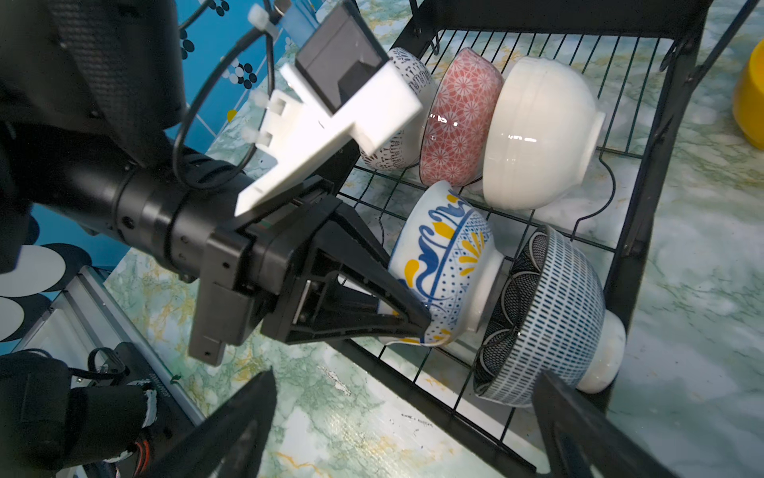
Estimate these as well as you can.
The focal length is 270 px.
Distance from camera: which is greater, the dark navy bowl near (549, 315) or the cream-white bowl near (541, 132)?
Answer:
the cream-white bowl
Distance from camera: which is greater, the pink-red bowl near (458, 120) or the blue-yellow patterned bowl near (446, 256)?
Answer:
the pink-red bowl
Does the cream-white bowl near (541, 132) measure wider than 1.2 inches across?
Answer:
yes
